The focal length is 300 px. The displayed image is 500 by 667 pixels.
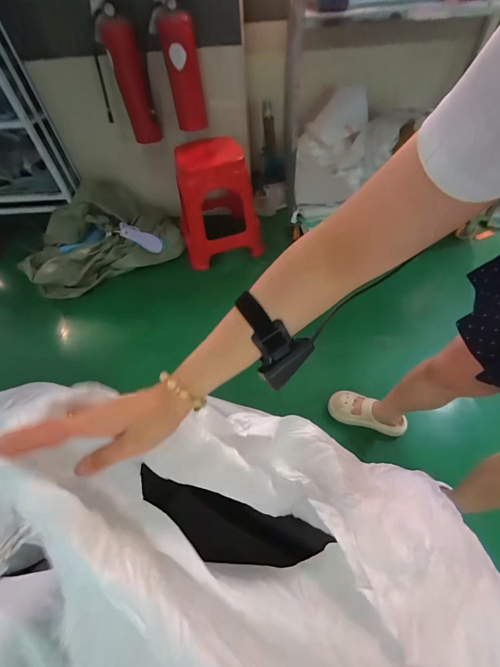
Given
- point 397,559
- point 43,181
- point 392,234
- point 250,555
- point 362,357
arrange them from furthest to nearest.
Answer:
1. point 43,181
2. point 362,357
3. point 250,555
4. point 397,559
5. point 392,234

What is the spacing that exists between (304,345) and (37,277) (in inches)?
56.54

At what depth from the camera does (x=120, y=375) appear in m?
1.372

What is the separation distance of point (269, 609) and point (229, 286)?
1373mm

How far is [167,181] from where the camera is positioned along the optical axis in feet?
5.414

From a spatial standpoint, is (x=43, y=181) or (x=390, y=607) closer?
(x=390, y=607)

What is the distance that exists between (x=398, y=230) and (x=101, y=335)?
144.1cm

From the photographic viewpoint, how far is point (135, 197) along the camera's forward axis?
1.497 metres

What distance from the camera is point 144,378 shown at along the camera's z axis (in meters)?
1.399

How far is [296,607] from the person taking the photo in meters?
0.406

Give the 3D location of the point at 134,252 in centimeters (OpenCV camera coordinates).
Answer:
(-58.0, -40.5, 151.4)

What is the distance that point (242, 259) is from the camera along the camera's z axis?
1.539m

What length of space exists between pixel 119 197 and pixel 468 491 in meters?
1.712

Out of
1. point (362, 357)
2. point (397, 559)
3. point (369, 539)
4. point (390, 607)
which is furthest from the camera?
point (362, 357)

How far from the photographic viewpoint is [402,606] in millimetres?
319

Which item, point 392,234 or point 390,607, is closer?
point 392,234

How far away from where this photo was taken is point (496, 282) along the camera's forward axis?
1.670 ft

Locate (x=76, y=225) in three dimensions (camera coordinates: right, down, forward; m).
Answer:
(-0.872, -0.544, 1.515)

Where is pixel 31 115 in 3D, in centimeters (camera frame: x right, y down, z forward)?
(-94.3, -94.1, 131.0)

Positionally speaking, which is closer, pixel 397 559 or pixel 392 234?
pixel 392 234

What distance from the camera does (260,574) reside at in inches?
20.36

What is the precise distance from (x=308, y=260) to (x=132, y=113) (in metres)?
1.424

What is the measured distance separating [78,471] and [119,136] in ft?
5.117
